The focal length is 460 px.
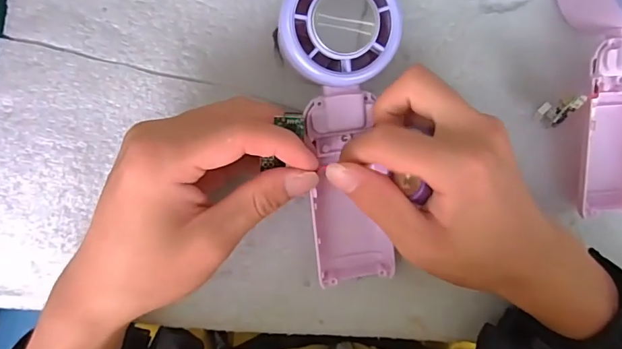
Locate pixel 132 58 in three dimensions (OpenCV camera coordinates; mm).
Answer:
(-93, -62, 239)

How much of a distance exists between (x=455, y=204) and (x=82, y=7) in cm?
20.8

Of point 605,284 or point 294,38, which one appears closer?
point 294,38

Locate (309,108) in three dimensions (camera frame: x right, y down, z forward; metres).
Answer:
(0.000, -0.034, 0.231)

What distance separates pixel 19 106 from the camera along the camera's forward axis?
236mm

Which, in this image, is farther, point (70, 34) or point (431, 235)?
point (70, 34)

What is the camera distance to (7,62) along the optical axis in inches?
9.21

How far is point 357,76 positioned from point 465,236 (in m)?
0.09

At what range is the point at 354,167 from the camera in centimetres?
20.9

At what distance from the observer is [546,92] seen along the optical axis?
271mm

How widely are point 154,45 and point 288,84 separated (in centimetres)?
7.3

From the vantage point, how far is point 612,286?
0.24 meters

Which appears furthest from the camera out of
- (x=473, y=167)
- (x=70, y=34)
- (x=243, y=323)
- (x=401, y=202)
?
(x=243, y=323)

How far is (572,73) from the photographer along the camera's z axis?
0.889ft

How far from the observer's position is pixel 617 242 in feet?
0.96

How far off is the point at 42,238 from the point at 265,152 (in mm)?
138

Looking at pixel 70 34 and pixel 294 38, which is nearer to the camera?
pixel 294 38

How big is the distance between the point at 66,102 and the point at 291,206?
0.13 m

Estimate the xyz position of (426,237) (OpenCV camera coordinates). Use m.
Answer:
(0.052, 0.028, 0.208)

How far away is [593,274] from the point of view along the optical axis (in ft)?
0.79

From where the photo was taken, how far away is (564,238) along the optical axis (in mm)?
231

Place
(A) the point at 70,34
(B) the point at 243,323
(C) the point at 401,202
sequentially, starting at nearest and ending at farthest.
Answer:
1. (C) the point at 401,202
2. (A) the point at 70,34
3. (B) the point at 243,323

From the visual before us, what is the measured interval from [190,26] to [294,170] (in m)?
0.10
